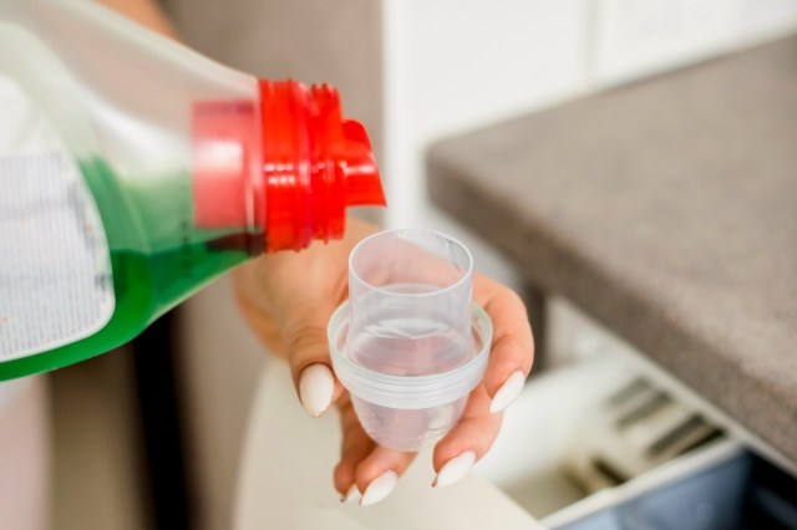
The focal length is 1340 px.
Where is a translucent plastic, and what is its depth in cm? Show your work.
Position in the image: (410, 335)
Edge pixels: (407, 449), (412, 230)
Span in pixels = sqrt((412 - 407)**2 + (449 - 230)**2) = 219 px
Actual span ~ 7.8 cm
Depth = focal length * actual span / span in pixels = 1340 * 7.8 / 219 = 47.7 cm
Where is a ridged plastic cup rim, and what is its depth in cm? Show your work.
Position in the image: (409, 383)
Edge pixels: (335, 371), (483, 371)
Span in pixels = 483 - 335 = 148 px
Actual span ~ 5.1 cm
Depth = focal length * actual span / span in pixels = 1340 * 5.1 / 148 = 46.2 cm
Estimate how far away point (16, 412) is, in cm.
64.1
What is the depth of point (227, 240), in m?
0.468
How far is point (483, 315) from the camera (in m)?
0.490
